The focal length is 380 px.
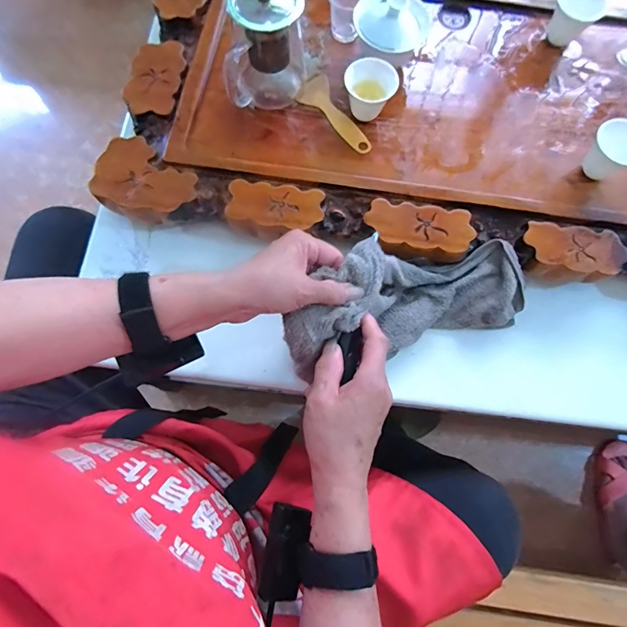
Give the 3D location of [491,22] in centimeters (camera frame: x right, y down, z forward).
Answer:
(24.4, -40.0, 52.8)

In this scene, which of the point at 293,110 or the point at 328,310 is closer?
the point at 328,310

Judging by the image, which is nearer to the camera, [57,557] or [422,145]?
[57,557]

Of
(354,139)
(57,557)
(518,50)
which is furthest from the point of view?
(518,50)

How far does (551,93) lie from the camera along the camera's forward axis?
508 millimetres

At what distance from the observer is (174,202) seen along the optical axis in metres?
0.423

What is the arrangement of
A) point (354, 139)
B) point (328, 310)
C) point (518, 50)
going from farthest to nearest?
1. point (518, 50)
2. point (354, 139)
3. point (328, 310)

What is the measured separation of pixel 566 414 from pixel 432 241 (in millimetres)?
247

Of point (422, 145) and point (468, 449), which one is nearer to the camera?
point (422, 145)

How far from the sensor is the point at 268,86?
473mm

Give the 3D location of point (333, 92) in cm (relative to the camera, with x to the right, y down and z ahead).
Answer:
(2.5, -27.5, 47.8)

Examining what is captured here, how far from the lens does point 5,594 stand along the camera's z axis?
14.6 centimetres

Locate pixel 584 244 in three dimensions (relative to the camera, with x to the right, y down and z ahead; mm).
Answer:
(301, -76, 427)

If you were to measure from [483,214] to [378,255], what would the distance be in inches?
6.78

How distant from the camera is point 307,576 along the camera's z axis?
28.9 centimetres

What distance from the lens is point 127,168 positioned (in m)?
0.433

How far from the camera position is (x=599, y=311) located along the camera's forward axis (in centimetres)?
47.2

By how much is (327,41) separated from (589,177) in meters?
0.372

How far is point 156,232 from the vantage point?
47.1 cm

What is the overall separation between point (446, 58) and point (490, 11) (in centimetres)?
11.4

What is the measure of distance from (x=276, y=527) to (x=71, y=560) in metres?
0.191

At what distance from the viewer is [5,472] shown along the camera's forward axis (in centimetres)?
18.8

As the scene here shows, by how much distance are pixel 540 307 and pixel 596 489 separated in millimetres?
629
